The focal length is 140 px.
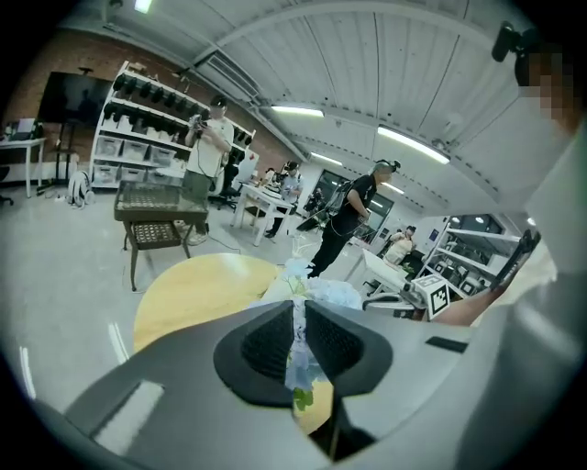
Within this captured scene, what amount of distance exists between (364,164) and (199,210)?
4.496 m

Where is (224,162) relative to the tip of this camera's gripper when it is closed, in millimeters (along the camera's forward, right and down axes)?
(1337, -864, -896)

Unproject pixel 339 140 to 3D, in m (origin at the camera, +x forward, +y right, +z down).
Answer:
(3.470, 1.264, -2.668)

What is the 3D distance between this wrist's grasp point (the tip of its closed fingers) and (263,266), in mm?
506

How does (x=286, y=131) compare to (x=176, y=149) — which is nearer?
(x=176, y=149)

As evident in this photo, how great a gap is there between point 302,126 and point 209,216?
3596 mm

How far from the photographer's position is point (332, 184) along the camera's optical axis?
493.2 cm

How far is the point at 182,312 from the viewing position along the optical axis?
0.249 meters

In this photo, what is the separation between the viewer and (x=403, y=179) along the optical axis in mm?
3373

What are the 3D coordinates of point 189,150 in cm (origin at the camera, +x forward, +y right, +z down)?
(204.4, -205.2, -160.7)

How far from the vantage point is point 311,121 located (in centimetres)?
307.4

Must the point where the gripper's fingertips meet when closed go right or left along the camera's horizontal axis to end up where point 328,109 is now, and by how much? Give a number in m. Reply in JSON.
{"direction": "right", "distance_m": 0.642}

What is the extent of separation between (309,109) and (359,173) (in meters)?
3.168

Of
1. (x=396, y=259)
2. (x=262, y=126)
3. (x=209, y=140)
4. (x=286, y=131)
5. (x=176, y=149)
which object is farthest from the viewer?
(x=286, y=131)

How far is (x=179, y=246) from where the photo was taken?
132.2cm

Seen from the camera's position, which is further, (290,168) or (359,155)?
(359,155)

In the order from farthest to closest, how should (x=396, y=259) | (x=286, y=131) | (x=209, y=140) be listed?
(x=286, y=131)
(x=396, y=259)
(x=209, y=140)

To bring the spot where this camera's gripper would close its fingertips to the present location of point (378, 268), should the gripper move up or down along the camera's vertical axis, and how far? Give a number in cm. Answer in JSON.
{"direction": "down", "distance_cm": 30.5}

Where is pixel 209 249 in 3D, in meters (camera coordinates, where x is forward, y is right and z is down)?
(1.574, -1.084, 0.200)

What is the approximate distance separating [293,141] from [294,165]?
10.347ft

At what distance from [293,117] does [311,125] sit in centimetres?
52.9

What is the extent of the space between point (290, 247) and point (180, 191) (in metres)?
2.076

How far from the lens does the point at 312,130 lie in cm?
357.5

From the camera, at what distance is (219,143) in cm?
116.7

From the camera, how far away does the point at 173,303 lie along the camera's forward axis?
0.831ft

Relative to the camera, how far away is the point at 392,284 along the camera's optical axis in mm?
1079

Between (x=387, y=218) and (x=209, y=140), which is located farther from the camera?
(x=387, y=218)
